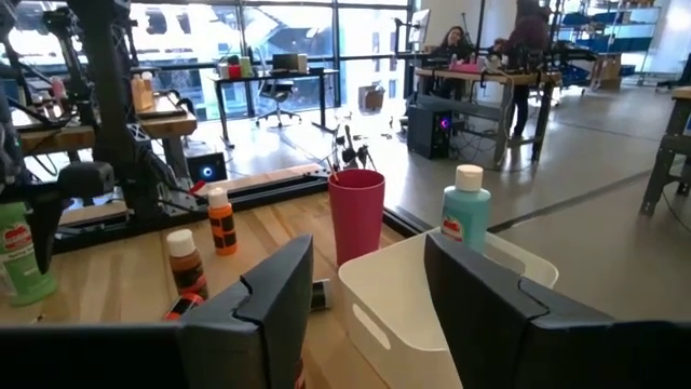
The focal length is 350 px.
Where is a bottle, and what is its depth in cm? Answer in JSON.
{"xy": [466, 198], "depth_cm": 37.3}
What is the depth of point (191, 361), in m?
0.036
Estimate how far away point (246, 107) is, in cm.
460.9
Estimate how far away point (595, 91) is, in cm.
561.0
